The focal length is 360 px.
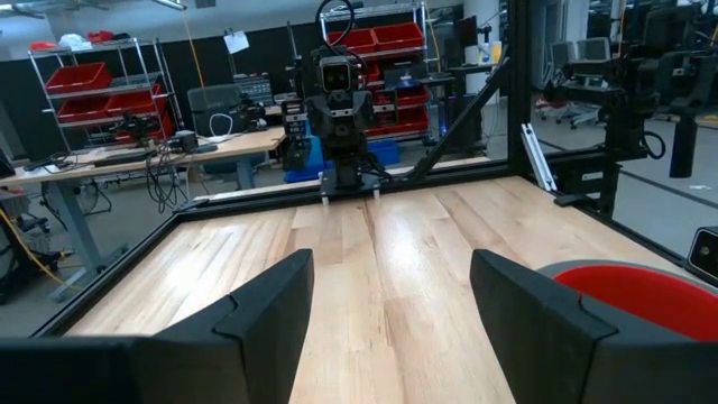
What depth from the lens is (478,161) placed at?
869mm

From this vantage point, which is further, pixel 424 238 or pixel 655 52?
pixel 655 52

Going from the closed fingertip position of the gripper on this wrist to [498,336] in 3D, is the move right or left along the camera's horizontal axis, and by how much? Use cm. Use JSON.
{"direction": "right", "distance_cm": 2.4}

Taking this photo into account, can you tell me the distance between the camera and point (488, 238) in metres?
0.536

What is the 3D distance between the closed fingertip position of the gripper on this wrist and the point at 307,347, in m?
0.292

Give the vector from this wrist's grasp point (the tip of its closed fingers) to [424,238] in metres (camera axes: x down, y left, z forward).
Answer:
(0.030, -0.086, 0.453)

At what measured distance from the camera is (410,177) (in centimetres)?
79.1

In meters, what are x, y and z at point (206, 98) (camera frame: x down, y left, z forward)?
(-0.944, 1.353, 3.153)

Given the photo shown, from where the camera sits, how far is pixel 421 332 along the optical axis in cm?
36.6

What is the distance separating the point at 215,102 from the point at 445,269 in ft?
10.469

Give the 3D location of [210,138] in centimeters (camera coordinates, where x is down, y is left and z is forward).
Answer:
(-51.6, 115.4, 275.4)

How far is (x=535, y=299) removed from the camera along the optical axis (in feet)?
0.241

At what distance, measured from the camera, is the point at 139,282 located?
54.9 cm

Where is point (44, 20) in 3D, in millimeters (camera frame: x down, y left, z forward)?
(-1964, 3361, 3813)

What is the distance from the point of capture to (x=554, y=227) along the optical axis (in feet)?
1.787

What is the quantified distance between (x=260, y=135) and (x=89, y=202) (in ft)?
7.504

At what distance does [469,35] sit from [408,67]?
0.816 metres

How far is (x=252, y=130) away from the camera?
289.8 cm

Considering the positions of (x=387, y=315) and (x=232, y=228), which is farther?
(x=232, y=228)

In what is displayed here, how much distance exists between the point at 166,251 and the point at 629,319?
2.328 feet

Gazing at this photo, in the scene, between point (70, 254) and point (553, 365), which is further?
point (70, 254)

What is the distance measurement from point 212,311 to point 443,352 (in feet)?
1.015

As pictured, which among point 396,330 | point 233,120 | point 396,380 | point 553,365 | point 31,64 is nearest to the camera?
point 553,365

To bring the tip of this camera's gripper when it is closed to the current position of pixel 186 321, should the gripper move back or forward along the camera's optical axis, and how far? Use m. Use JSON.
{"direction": "back", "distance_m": 0.044}

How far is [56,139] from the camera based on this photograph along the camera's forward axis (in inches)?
151.16

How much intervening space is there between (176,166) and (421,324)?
245.6cm

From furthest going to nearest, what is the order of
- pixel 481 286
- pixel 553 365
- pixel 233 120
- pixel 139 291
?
pixel 233 120, pixel 139 291, pixel 481 286, pixel 553 365
